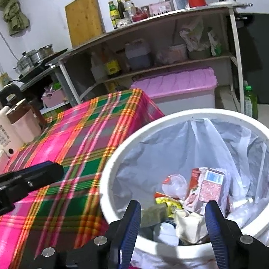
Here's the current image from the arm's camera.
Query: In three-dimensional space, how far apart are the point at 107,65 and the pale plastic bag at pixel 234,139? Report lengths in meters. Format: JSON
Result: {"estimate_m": 1.173}
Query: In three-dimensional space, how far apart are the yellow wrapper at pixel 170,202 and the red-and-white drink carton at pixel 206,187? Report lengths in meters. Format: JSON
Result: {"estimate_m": 0.074}
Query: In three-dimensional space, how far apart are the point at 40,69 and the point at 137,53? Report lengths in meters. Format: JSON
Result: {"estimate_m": 0.678}
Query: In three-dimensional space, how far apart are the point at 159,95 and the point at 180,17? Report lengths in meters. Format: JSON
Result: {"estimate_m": 0.453}
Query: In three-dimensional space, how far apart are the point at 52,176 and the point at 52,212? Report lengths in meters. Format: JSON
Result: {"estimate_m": 0.123}
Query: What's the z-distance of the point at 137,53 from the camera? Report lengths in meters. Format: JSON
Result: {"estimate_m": 1.147}
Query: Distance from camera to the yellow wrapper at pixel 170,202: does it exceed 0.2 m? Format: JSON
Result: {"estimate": true}
